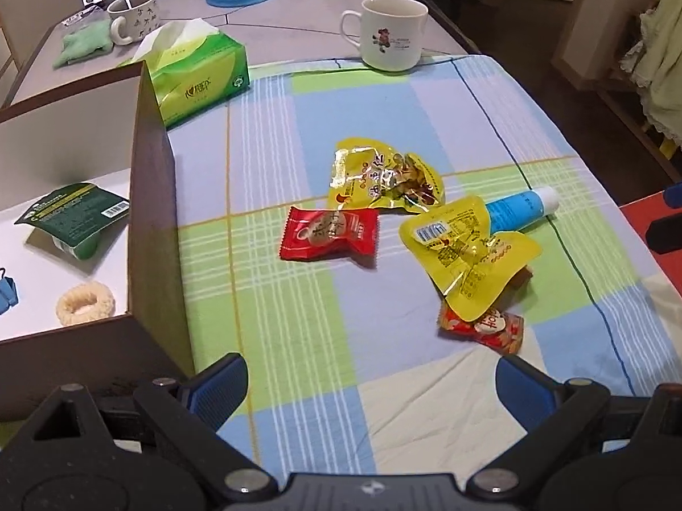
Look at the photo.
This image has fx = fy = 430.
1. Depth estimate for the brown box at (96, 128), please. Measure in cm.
It's roughly 33cm from the lens.
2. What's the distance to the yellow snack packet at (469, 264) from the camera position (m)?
Depth: 0.33m.
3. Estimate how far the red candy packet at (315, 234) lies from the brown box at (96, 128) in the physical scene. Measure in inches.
Around 9in.
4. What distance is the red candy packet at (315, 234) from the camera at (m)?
Roughly 0.35m from the viewpoint.
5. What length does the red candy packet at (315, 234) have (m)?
Probably 0.08m.
